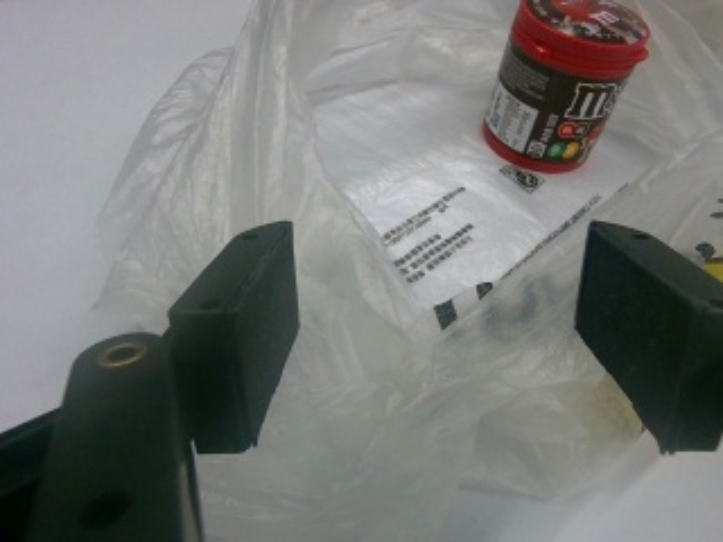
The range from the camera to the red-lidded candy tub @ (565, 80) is 0.224 m.
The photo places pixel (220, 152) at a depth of 0.164 m.
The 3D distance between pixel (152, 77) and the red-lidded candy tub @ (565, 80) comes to 0.233 m.
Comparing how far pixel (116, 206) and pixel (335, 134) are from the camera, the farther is pixel (335, 134).
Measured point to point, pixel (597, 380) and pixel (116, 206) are 0.174 m apart.
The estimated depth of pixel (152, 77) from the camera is 0.300 m.
